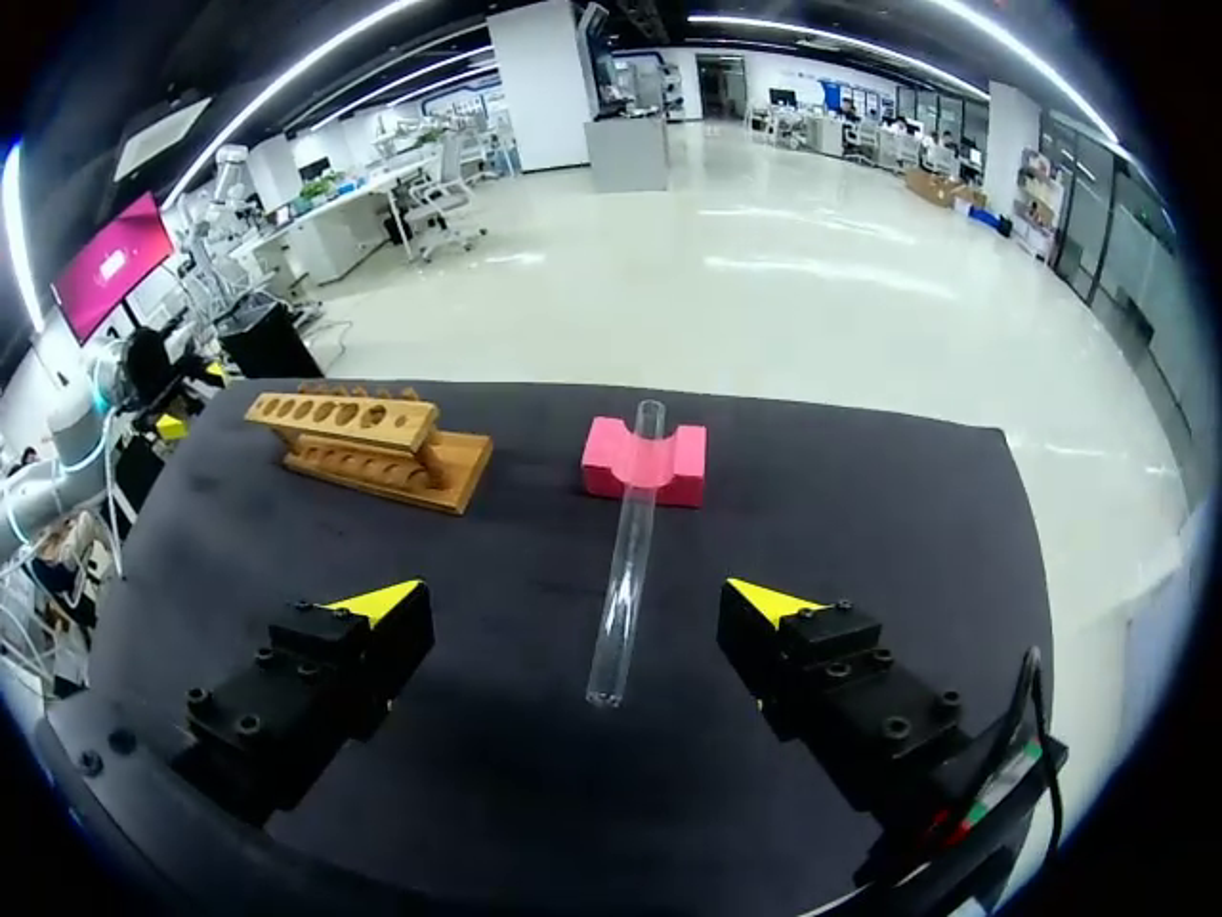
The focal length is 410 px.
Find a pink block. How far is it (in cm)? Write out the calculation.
Pixel: (673, 463)
Edges: (583, 455), (702, 467)
Apparent size = √((702 − 583)² + (467 − 455)²) = 120 px
Actual size ≈ 7.7 cm
Distance = focal length × actual size ÷ apparent size = 410 × 7.7 ÷ 120 = 26.3 cm
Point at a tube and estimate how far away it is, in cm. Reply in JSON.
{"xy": [631, 562], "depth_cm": 23.8}
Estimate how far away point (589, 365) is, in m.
1.655
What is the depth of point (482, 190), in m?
4.080
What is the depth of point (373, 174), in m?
3.102
